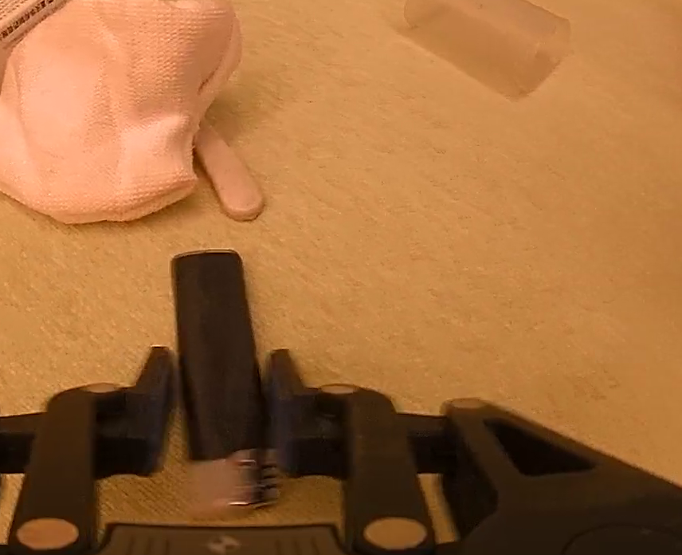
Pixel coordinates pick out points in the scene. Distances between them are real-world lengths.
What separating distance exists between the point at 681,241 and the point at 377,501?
0.715 feet

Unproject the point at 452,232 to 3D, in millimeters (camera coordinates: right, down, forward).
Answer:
(41, -16, 214)

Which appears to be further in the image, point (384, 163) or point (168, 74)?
point (384, 163)

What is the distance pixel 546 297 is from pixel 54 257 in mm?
170

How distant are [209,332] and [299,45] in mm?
170

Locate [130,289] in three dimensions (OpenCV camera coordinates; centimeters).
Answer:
(-6.6, 0.4, 18.0)

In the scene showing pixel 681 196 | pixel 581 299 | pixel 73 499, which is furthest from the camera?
pixel 681 196

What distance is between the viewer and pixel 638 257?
22.1cm

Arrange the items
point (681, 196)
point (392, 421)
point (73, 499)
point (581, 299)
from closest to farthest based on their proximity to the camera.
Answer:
1. point (73, 499)
2. point (392, 421)
3. point (581, 299)
4. point (681, 196)

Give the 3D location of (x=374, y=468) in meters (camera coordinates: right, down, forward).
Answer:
(0.005, 0.027, 0.081)

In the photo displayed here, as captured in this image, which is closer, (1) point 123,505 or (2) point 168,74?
(1) point 123,505

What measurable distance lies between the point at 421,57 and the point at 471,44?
2.6 centimetres

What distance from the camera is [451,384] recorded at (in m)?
0.182

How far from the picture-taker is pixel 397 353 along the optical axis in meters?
0.185

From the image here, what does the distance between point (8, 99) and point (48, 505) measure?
16.7cm

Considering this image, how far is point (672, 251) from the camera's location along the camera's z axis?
0.740ft

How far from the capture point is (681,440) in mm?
181

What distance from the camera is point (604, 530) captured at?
64 millimetres

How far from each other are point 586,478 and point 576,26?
0.316 metres

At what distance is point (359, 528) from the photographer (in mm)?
68

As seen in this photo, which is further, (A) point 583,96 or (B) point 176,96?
(A) point 583,96

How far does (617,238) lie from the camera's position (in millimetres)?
225

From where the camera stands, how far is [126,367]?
16.5 cm
